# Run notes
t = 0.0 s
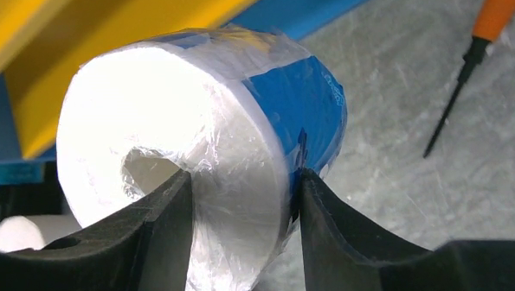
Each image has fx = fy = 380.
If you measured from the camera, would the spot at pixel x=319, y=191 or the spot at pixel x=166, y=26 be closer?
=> the spot at pixel x=319, y=191
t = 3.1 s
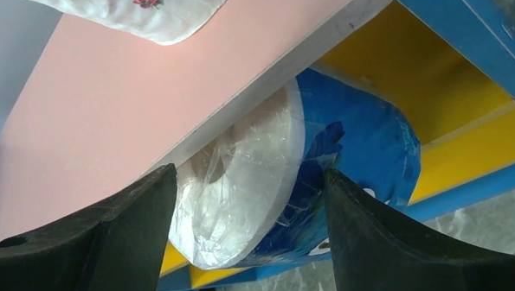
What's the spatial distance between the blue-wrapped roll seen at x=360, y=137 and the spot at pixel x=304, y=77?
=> 39 mm
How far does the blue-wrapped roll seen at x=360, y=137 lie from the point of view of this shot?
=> 162 mm
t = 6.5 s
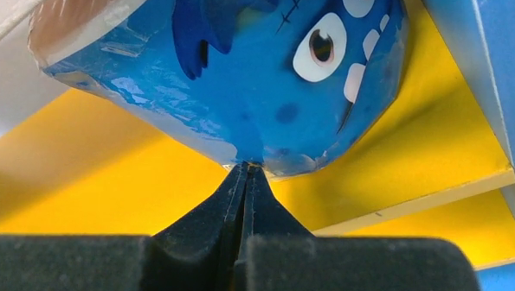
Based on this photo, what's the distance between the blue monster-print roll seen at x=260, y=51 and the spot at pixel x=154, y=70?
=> 28 mm
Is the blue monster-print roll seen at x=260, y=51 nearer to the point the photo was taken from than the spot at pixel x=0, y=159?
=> yes
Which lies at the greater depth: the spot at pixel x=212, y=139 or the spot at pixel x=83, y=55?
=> the spot at pixel x=212, y=139
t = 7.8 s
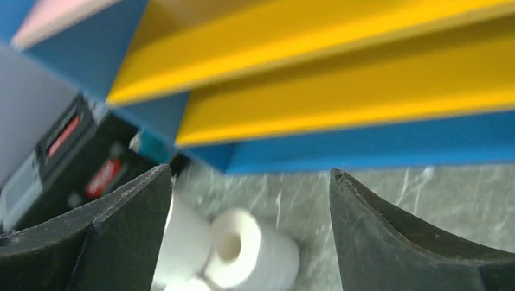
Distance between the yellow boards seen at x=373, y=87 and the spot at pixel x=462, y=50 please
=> 99 mm
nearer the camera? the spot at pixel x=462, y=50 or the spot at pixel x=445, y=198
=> the spot at pixel x=462, y=50
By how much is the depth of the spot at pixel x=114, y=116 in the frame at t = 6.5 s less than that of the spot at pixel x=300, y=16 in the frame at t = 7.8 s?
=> 74 mm
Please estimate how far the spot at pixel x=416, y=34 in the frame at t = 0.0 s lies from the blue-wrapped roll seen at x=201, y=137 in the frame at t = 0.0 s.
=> 324 mm
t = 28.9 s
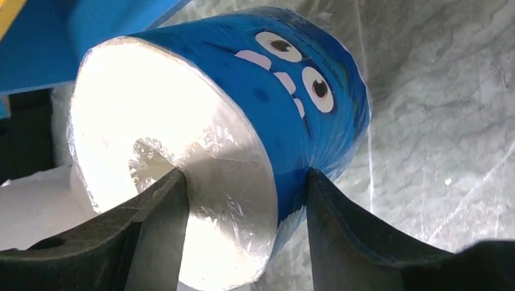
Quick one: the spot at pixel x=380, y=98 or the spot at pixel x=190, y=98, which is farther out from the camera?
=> the spot at pixel x=380, y=98
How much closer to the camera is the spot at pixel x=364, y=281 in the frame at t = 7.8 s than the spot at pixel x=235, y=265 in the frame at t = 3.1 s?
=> 65 mm
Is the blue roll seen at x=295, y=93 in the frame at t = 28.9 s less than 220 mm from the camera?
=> yes
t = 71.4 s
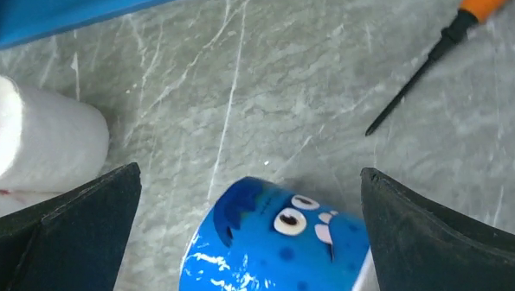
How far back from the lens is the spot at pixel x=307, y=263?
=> 208 mm
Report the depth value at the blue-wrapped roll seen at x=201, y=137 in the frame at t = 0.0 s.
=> 129 mm
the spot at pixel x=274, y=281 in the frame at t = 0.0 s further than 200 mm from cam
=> yes
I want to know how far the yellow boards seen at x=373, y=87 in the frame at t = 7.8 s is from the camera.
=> 434 mm
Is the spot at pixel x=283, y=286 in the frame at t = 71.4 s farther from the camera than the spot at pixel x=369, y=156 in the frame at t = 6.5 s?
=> yes
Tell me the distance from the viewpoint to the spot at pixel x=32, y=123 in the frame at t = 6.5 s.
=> 370 mm
